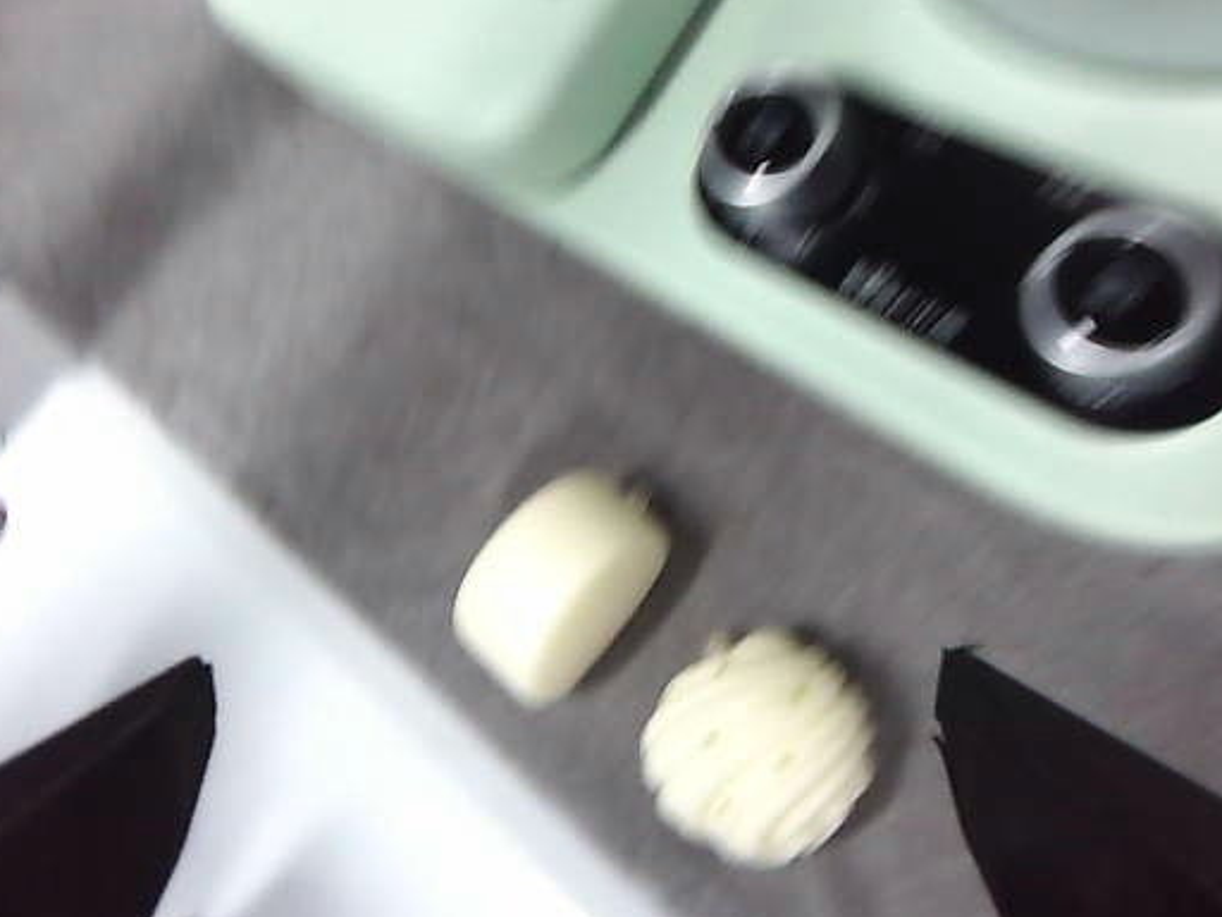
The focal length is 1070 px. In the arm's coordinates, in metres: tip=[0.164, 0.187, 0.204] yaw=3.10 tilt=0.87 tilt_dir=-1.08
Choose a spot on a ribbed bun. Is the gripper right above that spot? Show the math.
Ribbed bun: at (757, 746)
Spot straight below the gripper: (942, 765)
Offset right in the image ≈ -0.037 m
Offset up in the image ≈ 0.003 m
Image right, in the arm's axes = (cos(yaw), sin(yaw)) = (cos(3.10), sin(3.10)) = (-0.999, 0.042)
Image up, in the arm's axes = (-sin(yaw), cos(yaw)) = (-0.042, -0.999)
Move = offset right × image right + offset up × image up = -0.037 × (-0.999, 0.042) + 0.003 × (-0.042, -0.999) = (0.037, -0.005) m
New position = tip + move = (0.164, 0.187) + (0.037, -0.005) = (0.201, 0.182) m
Distance to move = √(0.037² + (-0.005)²) = 0.037 m
Lined up (within 0.02 m)? 0.037 ≥ 0.02, so no
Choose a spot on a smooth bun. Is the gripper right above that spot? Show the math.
Smooth bun: at (557, 581)
Spot straight below the gripper: (942, 765)
Offset right in the image ≈ -0.086 m
Offset up in the image ≈ 0.045 m
Image right, in the arm's axes = (cos(yaw), sin(yaw)) = (cos(3.10), sin(3.10)) = (-0.999, 0.042)
Image up, in the arm's axes = (-sin(yaw), cos(yaw)) = (-0.042, -0.999)
Move = offset right × image right + offset up × image up = -0.086 × (-0.999, 0.042) + 0.045 × (-0.042, -0.999) = (0.084, -0.049) m
New position = tip + move = (0.164, 0.187) + (0.084, -0.049) = (0.248, 0.138) m
Distance to move = √(0.084² + (-0.049)²) = 0.097 m
Lined up (within 0.02 m)? 0.097 ≥ 0.02, so no
